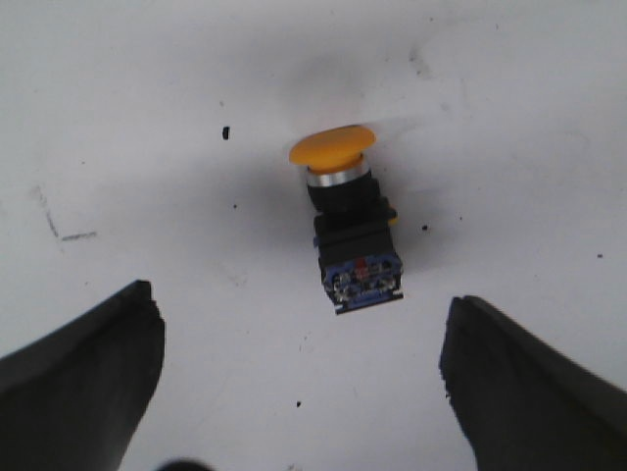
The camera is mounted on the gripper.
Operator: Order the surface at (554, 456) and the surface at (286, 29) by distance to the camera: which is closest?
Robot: the surface at (554, 456)
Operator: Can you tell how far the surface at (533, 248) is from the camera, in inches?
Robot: 9.6 in
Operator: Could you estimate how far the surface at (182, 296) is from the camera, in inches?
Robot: 9.5 in
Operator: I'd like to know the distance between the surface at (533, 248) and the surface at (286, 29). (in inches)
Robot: 6.3 in
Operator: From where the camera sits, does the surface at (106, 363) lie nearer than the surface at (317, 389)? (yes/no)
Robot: yes
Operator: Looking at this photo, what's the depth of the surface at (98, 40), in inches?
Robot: 8.4 in
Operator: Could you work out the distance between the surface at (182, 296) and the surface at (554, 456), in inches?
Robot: 7.7 in
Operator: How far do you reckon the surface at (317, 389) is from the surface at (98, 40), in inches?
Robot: 7.8 in
